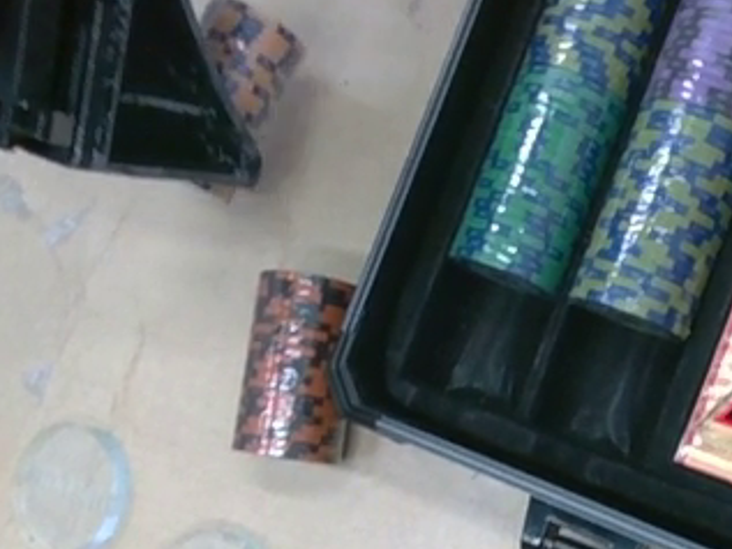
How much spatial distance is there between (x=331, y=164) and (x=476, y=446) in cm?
15.5

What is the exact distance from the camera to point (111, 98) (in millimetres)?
316

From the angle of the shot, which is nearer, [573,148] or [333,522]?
[573,148]

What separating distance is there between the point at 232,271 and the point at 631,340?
17.7cm

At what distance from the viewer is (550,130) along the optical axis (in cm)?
32.3

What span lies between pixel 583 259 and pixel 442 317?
0.187 ft

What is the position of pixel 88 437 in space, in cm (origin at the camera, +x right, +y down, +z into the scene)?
(-11.7, 7.0, 44.0)

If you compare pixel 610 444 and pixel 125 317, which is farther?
pixel 125 317

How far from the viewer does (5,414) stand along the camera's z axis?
0.471 meters

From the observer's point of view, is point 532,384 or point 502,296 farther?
point 502,296

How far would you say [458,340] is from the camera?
1.146ft

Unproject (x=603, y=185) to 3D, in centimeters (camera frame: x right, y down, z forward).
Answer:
(7.9, -2.9, 32.9)

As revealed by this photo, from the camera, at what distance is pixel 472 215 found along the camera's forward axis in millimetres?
330

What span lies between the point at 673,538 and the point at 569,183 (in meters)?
0.118

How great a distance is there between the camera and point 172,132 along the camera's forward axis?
35.1 centimetres

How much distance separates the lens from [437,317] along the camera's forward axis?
0.344m

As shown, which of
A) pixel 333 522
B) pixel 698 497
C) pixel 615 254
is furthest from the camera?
pixel 333 522

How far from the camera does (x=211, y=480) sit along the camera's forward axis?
40.9cm

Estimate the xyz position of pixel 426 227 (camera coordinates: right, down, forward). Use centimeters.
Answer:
(2.1, -1.5, 34.2)

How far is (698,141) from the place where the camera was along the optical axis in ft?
0.980

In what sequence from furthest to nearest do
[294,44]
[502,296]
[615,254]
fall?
[294,44]
[502,296]
[615,254]

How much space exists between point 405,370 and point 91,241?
0.638ft

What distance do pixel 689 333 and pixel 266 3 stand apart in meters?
0.246
